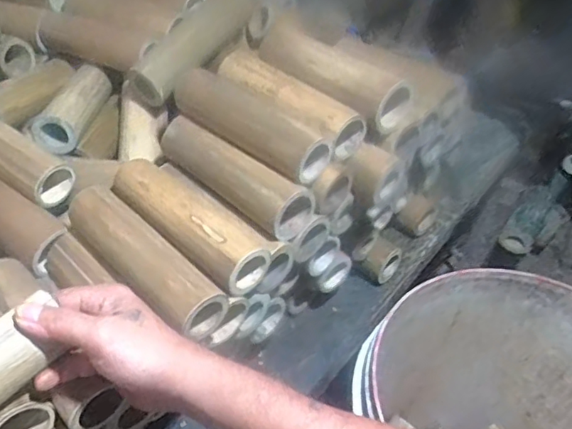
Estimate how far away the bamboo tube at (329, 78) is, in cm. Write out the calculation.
Edges: (269, 28), (404, 114)
True size ≈ 17.2 cm
Size in the image = √((404 - 269)² + (114 - 28)²) = 160 px
Focal length ≈ 540 px
Depth = focal length × true size / size in the image = 540 × 17.2 / 160 = 58.0 cm
